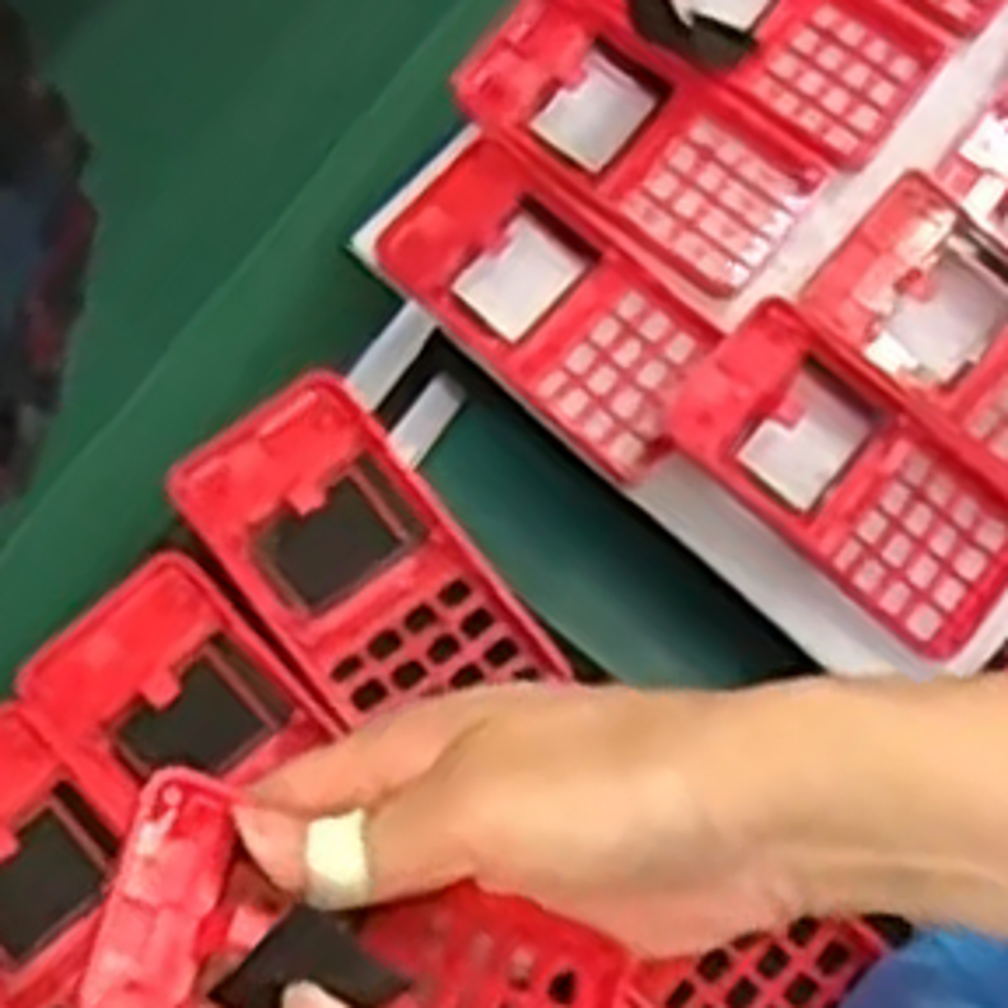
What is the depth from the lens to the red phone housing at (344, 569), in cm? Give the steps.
Edge pixels: (309, 372), (561, 680)
Actual size parallel to the image plane ≈ 11.7 cm
Size in pixels = √((561 - 309)² + (680 - 372)²) = 398 px
Focal length ≈ 2180 px
Depth = focal length · actual size / size in pixels = 2180 · 11.7 / 398 = 64.1 cm
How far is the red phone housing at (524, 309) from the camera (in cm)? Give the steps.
Edge pixels: (393, 213), (662, 451)
Actual size parallel to the image plane ≈ 12.1 cm
Size in pixels = √((662 - 393)² + (451 - 213)²) = 359 px
Depth = focal length · actual size / size in pixels = 2180 · 12.1 / 359 = 73.5 cm
